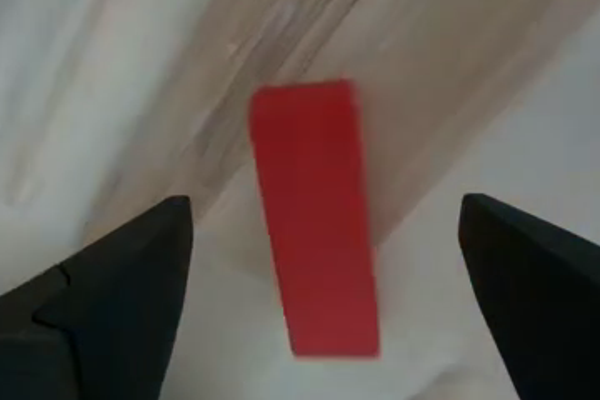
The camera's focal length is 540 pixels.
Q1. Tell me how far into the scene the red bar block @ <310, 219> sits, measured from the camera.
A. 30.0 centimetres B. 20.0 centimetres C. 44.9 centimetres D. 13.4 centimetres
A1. D

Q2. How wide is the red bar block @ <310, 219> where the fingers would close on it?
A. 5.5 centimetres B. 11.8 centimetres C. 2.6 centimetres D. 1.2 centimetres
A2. C

